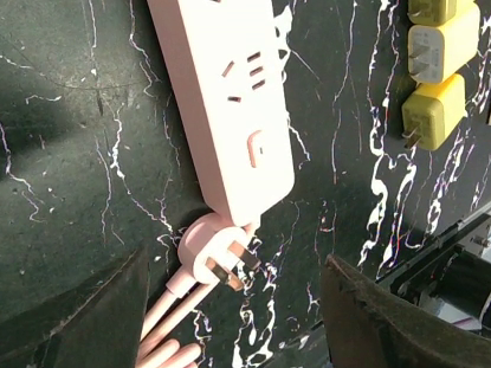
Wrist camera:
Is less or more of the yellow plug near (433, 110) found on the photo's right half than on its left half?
more
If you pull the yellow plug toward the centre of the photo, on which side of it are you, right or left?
left
